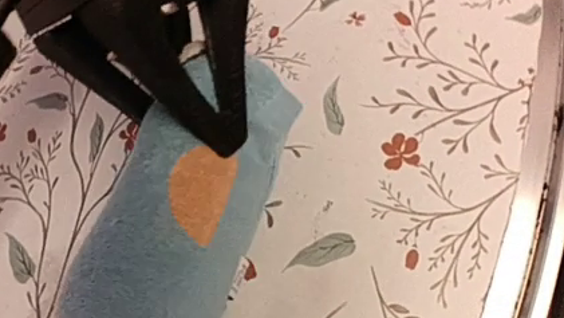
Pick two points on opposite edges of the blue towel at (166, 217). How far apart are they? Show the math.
Actual span ≈ 5.2 cm
Endpoints: (111, 196), (246, 248)
Span in the image = sqrt((246 - 111)^2 + (248 - 196)^2) = 145 px
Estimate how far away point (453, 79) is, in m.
0.20
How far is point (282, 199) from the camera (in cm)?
20.0
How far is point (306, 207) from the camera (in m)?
0.20
